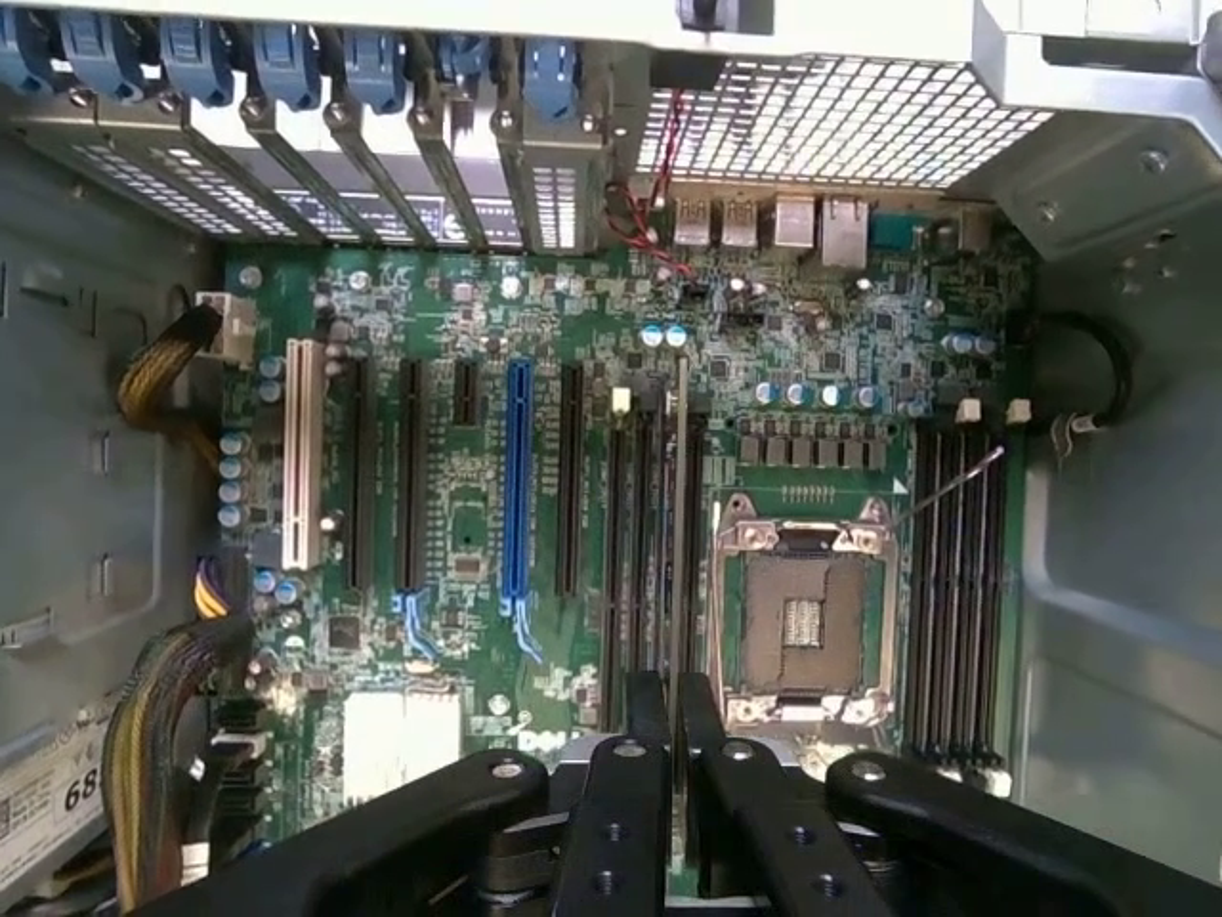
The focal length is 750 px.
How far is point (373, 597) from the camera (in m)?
0.297
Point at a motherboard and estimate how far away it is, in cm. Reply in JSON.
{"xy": [520, 482], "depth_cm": 29.3}
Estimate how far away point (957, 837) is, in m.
0.088
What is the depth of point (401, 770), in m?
0.291
